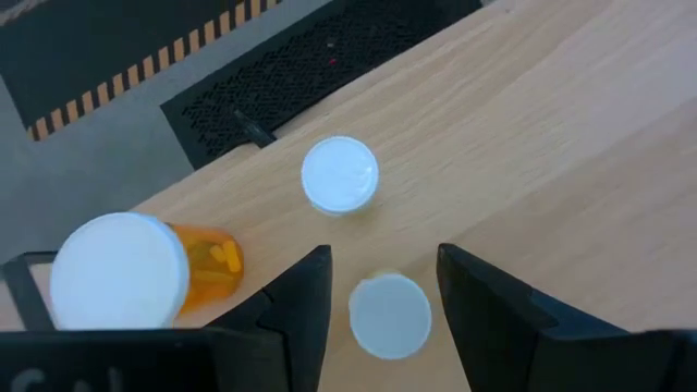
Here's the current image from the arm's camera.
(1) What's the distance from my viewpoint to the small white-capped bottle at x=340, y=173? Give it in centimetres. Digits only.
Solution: 11.9
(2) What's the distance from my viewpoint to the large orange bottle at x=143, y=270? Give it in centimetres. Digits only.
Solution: 11.6
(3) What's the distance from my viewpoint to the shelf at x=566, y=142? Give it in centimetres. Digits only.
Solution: 17.5
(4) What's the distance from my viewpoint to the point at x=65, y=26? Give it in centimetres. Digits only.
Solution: 129.8
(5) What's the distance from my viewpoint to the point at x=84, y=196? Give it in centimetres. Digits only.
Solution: 123.6
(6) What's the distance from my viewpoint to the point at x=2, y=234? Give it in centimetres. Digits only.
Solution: 125.0
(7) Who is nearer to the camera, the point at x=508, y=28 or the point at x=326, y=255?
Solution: point at x=326, y=255
